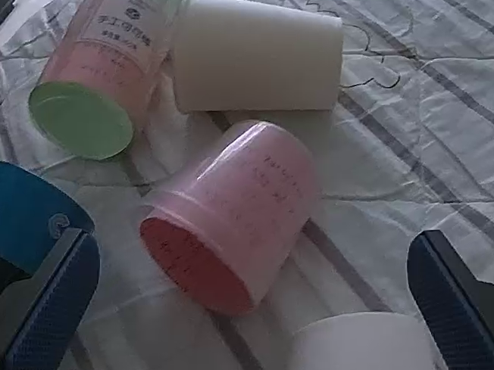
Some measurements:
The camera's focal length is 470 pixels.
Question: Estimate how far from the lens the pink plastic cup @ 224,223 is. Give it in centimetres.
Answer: Around 16.5 cm

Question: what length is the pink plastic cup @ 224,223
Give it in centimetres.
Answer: Around 8.2 cm

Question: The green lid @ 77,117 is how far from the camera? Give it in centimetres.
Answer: Around 24.0 cm

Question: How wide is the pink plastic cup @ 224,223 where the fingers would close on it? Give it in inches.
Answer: Around 2.1 in

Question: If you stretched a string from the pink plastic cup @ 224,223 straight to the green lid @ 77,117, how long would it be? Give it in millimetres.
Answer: Around 118 mm

